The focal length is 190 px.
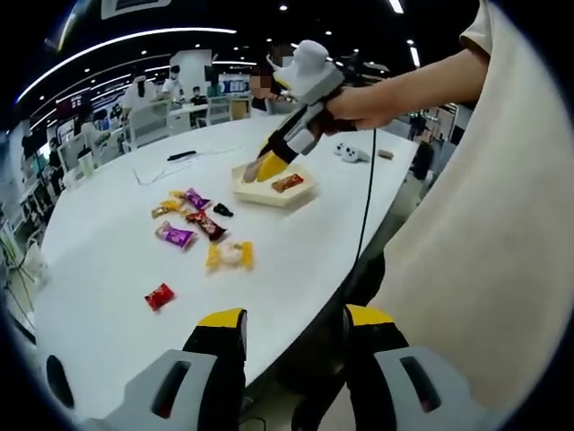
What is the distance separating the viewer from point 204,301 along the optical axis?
22.2 centimetres

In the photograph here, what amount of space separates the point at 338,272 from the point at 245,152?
0.559 m

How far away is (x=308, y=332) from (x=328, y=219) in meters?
0.230

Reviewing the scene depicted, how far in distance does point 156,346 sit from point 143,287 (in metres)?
0.100

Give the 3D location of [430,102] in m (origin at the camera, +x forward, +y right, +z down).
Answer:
(0.163, 0.184, -0.154)

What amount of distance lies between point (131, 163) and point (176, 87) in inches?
146.27

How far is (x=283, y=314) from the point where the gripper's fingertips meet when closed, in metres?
0.121

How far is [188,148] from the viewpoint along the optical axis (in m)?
0.701

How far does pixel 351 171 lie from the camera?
59.9 centimetres

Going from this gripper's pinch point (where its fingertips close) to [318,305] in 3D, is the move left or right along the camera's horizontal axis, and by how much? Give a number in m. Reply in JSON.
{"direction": "right", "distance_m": 0.040}

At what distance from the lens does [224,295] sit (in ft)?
0.768

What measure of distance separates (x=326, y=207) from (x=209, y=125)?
288.8 cm

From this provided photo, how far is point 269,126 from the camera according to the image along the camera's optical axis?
1067 mm

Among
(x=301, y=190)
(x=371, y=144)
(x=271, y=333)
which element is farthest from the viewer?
(x=371, y=144)

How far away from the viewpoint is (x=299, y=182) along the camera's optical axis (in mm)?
478

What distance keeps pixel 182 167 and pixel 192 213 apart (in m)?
0.301

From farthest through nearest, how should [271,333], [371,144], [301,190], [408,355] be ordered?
[371,144] → [301,190] → [271,333] → [408,355]

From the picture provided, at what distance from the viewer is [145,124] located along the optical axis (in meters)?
1.255

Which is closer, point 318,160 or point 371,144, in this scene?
point 318,160

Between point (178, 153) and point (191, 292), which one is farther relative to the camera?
point (178, 153)

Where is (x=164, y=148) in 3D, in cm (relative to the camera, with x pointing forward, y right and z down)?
(72.3, -60.9, -34.2)

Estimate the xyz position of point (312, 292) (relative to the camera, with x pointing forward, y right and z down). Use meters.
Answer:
(0.252, 0.030, 0.101)

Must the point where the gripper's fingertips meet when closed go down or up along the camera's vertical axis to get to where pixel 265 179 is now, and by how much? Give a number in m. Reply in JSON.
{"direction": "up", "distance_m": 0.107}

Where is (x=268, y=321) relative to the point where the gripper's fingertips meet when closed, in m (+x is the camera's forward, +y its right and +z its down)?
(0.089, -0.026, 0.076)

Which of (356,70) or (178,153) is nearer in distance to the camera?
(178,153)

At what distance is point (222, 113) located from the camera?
8.703 ft

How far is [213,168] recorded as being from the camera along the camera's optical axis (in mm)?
543
